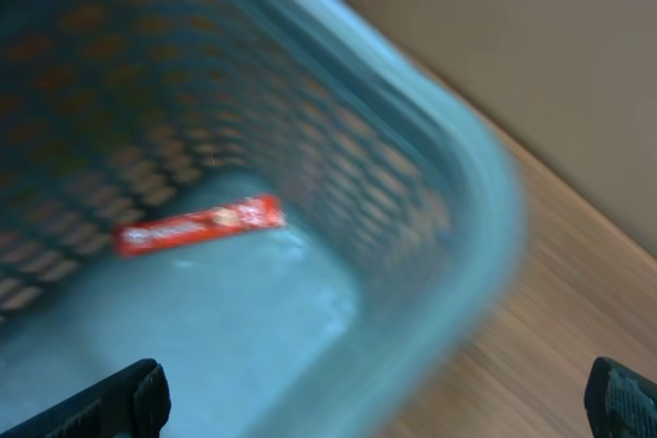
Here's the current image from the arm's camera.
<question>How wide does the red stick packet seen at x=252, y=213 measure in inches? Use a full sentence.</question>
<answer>The span of the red stick packet seen at x=252, y=213 from edge to edge is 1.2 inches.</answer>
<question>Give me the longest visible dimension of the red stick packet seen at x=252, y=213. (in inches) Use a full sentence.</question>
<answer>The estimated length of the red stick packet seen at x=252, y=213 is 6.3 inches.</answer>
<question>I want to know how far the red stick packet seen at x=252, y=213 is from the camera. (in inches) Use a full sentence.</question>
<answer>The camera is separated from the red stick packet seen at x=252, y=213 by 16.9 inches.</answer>
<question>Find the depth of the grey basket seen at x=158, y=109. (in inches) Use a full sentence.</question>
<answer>The camera is separated from the grey basket seen at x=158, y=109 by 13.2 inches.</answer>
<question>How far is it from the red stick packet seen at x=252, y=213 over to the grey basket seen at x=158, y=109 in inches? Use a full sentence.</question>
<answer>As the crow flies, the red stick packet seen at x=252, y=213 to the grey basket seen at x=158, y=109 is 5.2 inches.</answer>
